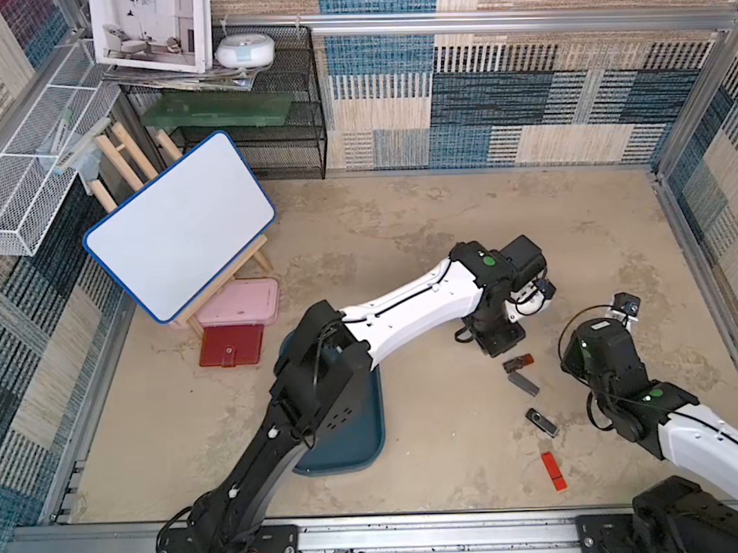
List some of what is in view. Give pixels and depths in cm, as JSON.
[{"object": "red usb flash drive", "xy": [550, 466], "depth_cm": 82.9}, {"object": "black wire mesh shelf", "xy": [297, 152], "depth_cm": 121.8}, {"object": "white wire basket", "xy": [9, 216], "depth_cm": 70.9}, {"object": "grey usb flash drive", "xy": [514, 377], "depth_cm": 91.2}, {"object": "green board on shelf", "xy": [170, 109], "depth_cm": 101.1}, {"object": "white round device", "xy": [245, 50], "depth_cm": 88.6}]
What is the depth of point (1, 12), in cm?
77.0
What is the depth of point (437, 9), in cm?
96.2
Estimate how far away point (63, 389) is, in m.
0.894
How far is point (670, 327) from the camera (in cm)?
98.0
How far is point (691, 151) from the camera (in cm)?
116.6
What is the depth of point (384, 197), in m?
1.197
